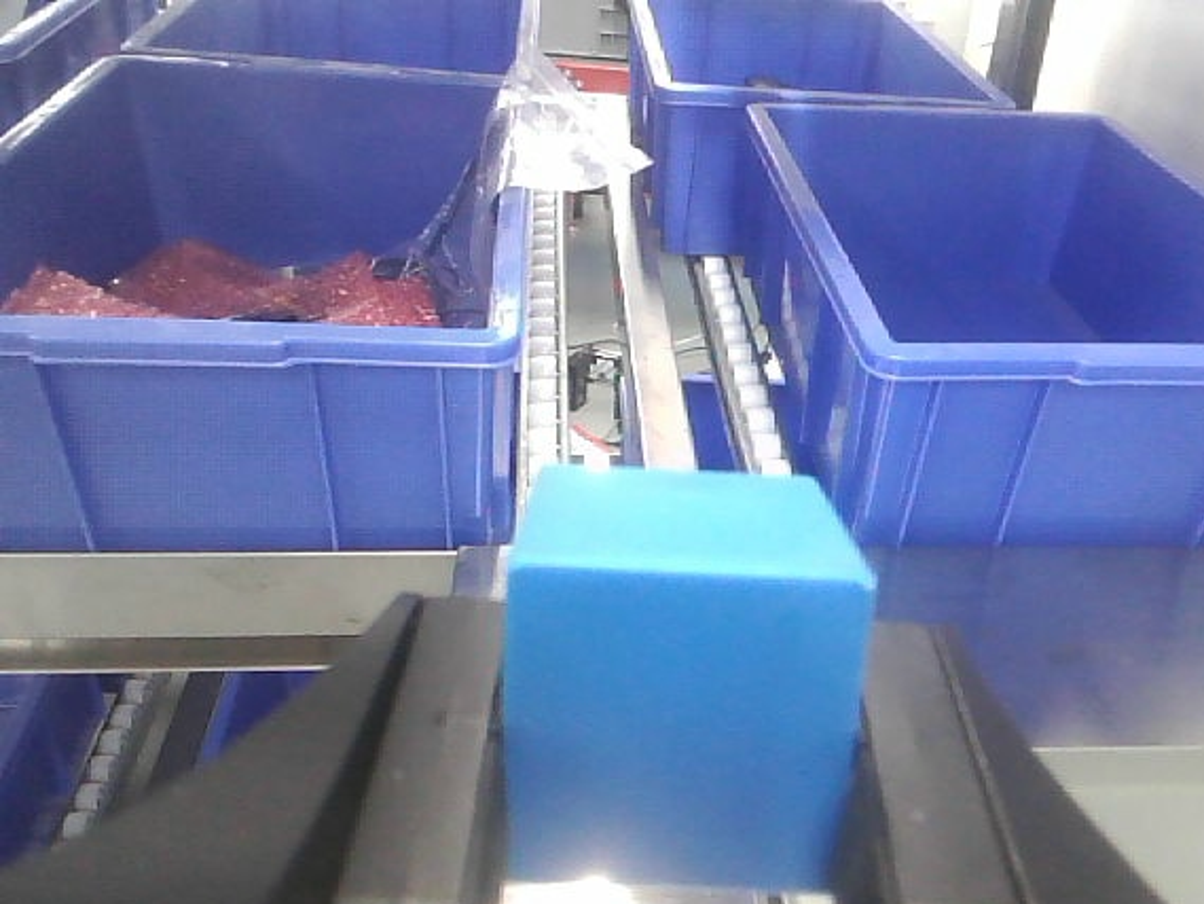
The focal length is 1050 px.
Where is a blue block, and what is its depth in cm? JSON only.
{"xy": [688, 678], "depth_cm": 9.6}
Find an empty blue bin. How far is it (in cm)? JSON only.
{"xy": [1059, 318], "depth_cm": 99.0}
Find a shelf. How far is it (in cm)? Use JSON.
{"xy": [214, 595], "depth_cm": 62.7}
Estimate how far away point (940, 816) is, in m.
0.087
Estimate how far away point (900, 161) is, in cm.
98.1
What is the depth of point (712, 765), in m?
0.101
